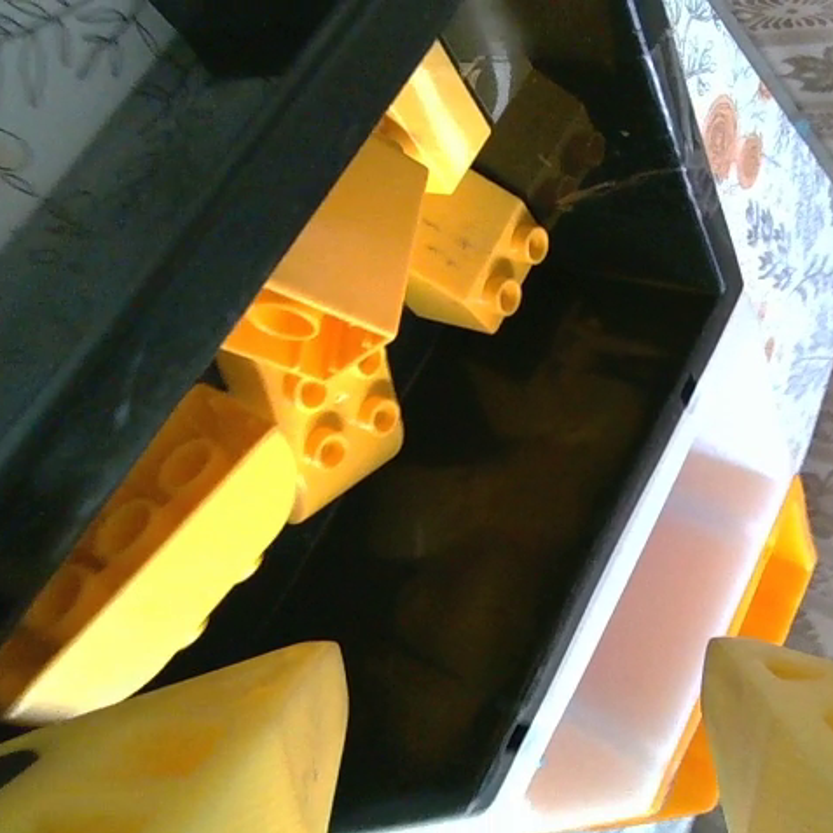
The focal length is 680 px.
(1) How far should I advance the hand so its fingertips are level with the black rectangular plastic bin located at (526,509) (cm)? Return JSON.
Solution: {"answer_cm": 7.3}
